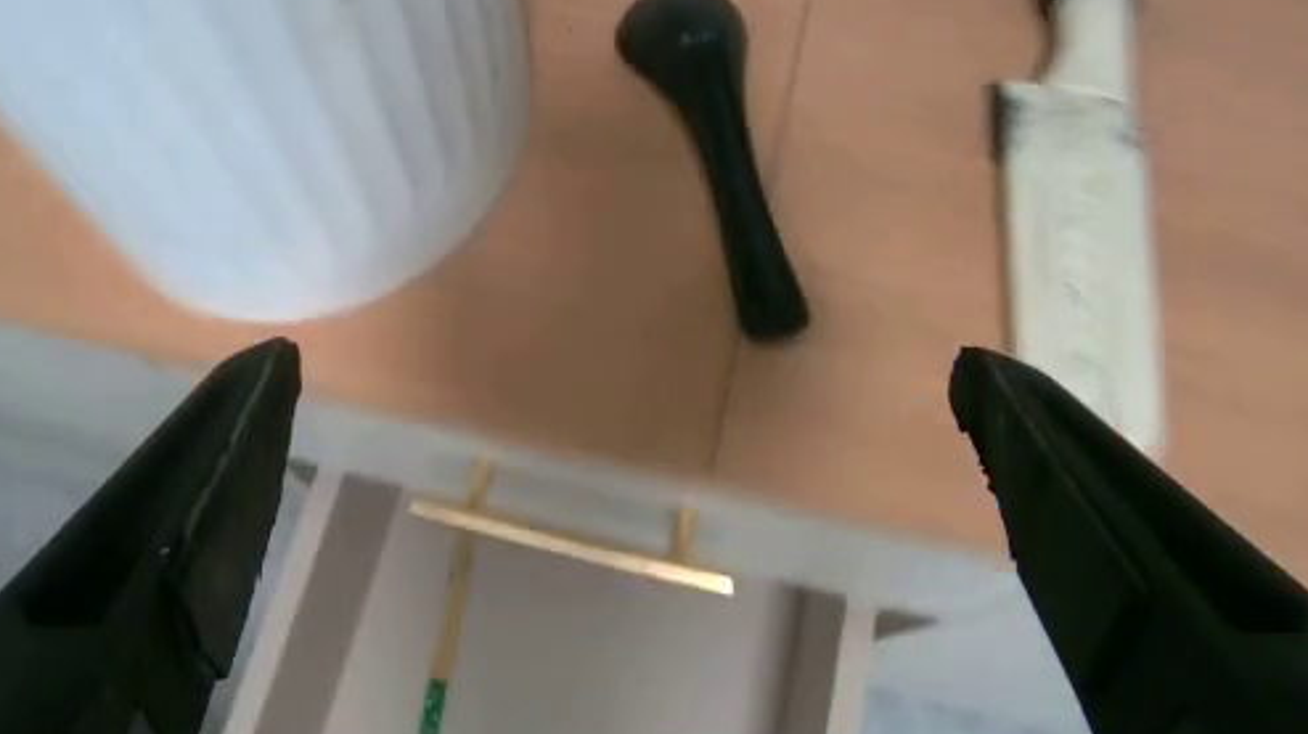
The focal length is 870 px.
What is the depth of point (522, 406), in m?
0.29
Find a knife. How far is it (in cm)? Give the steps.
Location: (1068, 141)
Opposite edges: (1005, 191), (1145, 182)
Apparent size = sqrt((1145 - 1005)**2 + (191 - 182)**2) = 140 px
True size ~ 4.7 cm
Depth = focal length * true size / apparent size = 870 * 4.7 / 140 = 29.2 cm
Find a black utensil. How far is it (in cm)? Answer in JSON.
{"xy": [681, 25], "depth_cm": 31.9}
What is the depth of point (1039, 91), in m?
0.31
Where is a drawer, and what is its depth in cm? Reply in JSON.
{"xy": [652, 711], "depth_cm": 63.6}
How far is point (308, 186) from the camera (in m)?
0.23
